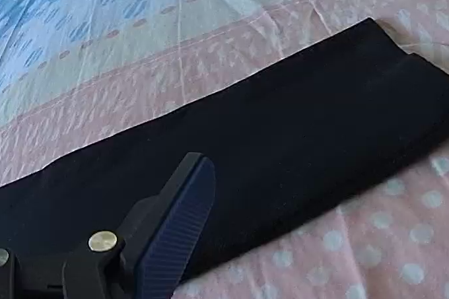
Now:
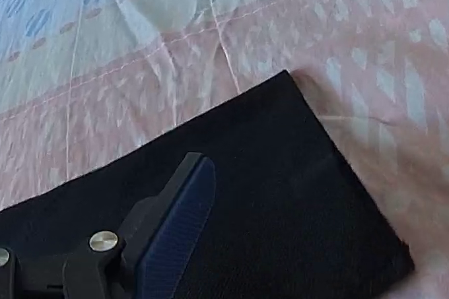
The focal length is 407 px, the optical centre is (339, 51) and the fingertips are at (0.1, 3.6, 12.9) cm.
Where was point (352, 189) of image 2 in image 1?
[430, 70]
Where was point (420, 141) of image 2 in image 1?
out of view
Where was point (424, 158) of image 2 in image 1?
out of view
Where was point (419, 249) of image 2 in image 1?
out of view
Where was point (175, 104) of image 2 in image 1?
[281, 48]
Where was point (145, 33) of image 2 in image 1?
[246, 8]
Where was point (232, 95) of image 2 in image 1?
[327, 37]
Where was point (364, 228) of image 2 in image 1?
[438, 94]
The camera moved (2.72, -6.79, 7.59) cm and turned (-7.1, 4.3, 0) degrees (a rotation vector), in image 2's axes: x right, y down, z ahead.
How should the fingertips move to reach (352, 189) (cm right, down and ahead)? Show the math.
Same point in image 1: (430, 70)
Lens distortion: small
Corrected for the turn = (430, 70) rotated by (7.1, -4.3, 0) degrees = (399, 20)
Disparity in y = 20 - 189 = -169 px
Pixels from centre = 20 - 51 = -31 px
Depth = (focal length * move down - pixels from centre * move ahead) / disparity = (407 * (-6.79) - (-31) * 7.59) / (-169) = (-2763.53 - (-235.29)) / (-169) = -2528.24 / (-169) = 15.0 cm
Right of the camera: about 0.5 cm
Down from the camera: about 5.3 cm
Offset = (right, down, depth) - fingertips = (0.5, 5.3, 15.0) - (0.1, 3.6, 12.9) = (0.4, 1.7, 2.1) cm
Between the fingers? no
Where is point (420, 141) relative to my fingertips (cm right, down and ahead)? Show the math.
Same point in image 1: out of view, so can't triangulate
Depth: about 16.6 cm
Right of the camera: about 3.4 cm
Down from the camera: about 3.8 cm
Offset = (right, down, depth) - fingertips = (3.4, 3.8, 16.6) - (0.1, 3.6, 12.9) = (3.3, 0.2, 3.7) cm
Between the fingers? no
